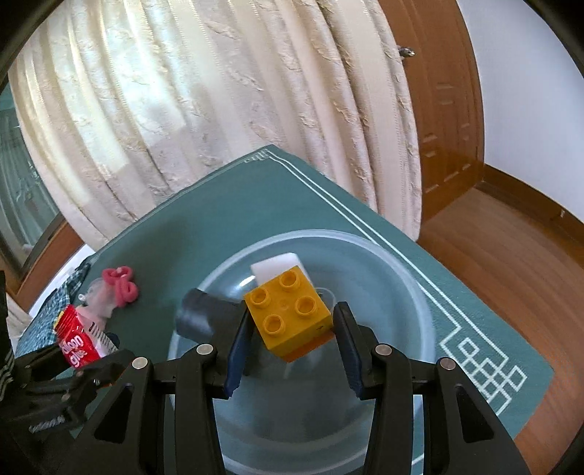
Operator: Camera distance of the yellow toy brick near (x=288, y=310) in centimeters?
Robot: 10.3 centimeters
Operator: Tell me whether the dark grey cylinder near (x=199, y=314) is closer to the camera than the surface at (x=402, y=174).
Robot: yes
Operator: Check which of the surface at (x=403, y=137) and the bowl near (x=401, y=277) is farther from the camera.
Robot: the surface at (x=403, y=137)
